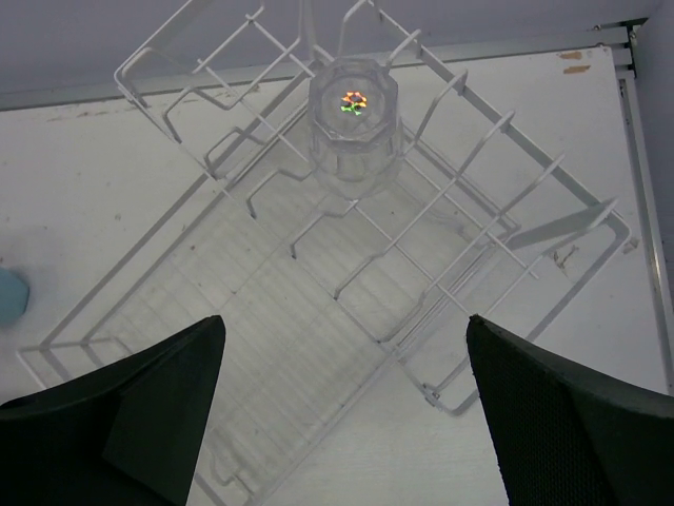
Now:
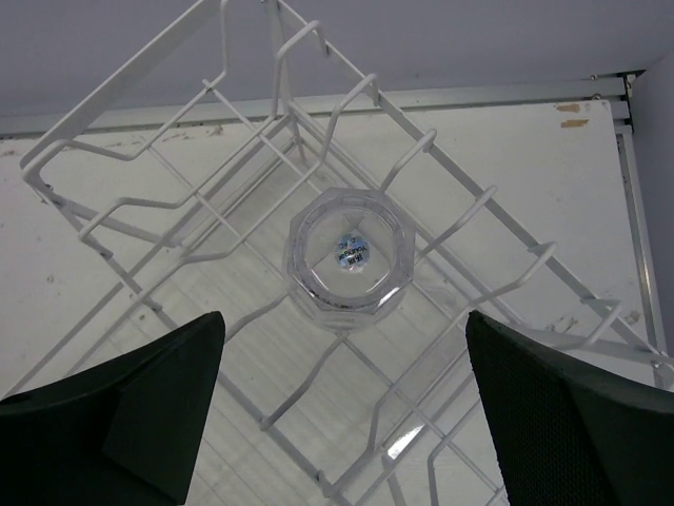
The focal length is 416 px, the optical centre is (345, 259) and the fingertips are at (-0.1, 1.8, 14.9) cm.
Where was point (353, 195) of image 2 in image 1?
[356, 65]
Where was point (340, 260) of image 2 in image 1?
[346, 110]
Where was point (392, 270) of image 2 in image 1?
[385, 116]
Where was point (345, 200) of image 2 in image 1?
[349, 70]
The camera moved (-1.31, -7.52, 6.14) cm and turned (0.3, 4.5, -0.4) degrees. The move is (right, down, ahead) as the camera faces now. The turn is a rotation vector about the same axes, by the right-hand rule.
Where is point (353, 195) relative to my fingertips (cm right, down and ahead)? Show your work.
Same point in image 1: (356, 65)
Lens distortion: small
Without the rotation = (356, 65) rotated by (-0.3, -4.5, 0.4) degrees = (325, 67)
Disparity in y = 67 - 195 = -128 px
Pixels from centre = 67 - 259 = -192 px
Depth = (focal length * move down - pixels from centre * move ahead) / disparity = (416 * (-7.52) - (-192) * 6.14) / (-128) = (-3128.32 - (-1178.88)) / (-128) = -1949.44 / (-128) = 15.2 cm
Right of the camera = (x - centre x) * depth / focal length = (353 - 345) * 15.2 / 416 = 0.3 cm
Down from the camera = (y - centre y) * depth / focal length = (195 - 259) * 15.2 / 416 = -2.3 cm
From the fingertips = (right, down, depth) - fingertips = (0.3, -2.3, 15.2) - (-0.1, 1.8, 14.9) = (0.4, -4.1, 0.3) cm
Between the fingers? no
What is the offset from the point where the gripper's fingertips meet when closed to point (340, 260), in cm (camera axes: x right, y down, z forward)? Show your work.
Same point in image 1: (346, 110)
Lens distortion: small
Without the rotation = (346, 110) rotated by (-0.3, -4.5, 0.4) degrees = (314, 112)
Disparity in y = 112 - 260 = -148 px
Pixels from centre = 112 - 259 = -147 px
Depth = (focal length * move down - pixels from centre * move ahead) / disparity = (416 * (-7.52) - (-147) * 6.14) / (-148) = (-3128.32 - (-902.58)) / (-148) = -2225.74 / (-148) = 15.0 cm
Right of the camera = (x - centre x) * depth / focal length = (340 - 345) * 15.0 / 416 = -0.2 cm
Down from the camera = (y - centre y) * depth / focal length = (260 - 259) * 15.0 / 416 = 0.0 cm
From the fingertips = (right, down, depth) - fingertips = (-0.2, 0.0, 15.0) - (-0.1, 1.8, 14.9) = (-0.1, -1.8, 0.1) cm
Between the fingers? maybe
